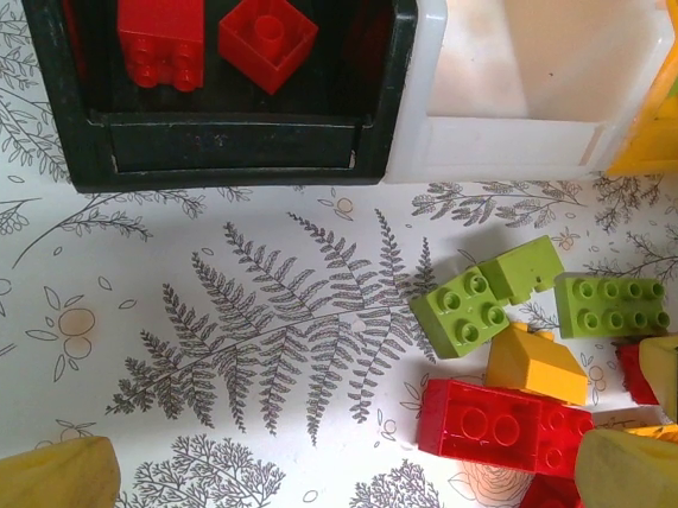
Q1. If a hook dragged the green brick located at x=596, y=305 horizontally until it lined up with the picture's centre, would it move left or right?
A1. left

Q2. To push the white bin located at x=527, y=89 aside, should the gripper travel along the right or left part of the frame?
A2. right

